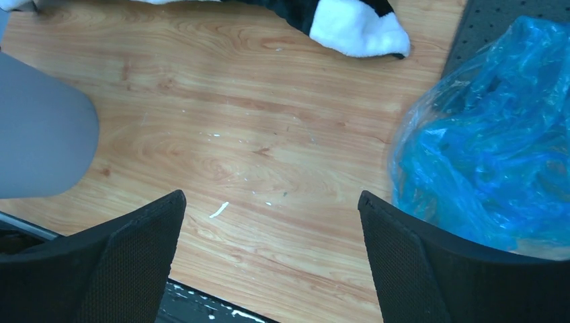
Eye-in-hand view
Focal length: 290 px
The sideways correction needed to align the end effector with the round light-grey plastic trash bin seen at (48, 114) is 12 inches to the left.
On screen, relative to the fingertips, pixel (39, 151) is higher.
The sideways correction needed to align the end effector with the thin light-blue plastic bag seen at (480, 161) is 8 inches to the right.
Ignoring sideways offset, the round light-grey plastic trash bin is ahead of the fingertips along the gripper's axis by 9 inches.
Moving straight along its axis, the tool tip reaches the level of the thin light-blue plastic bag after 4 inches.
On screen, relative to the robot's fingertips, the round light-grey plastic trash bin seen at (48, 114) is higher.
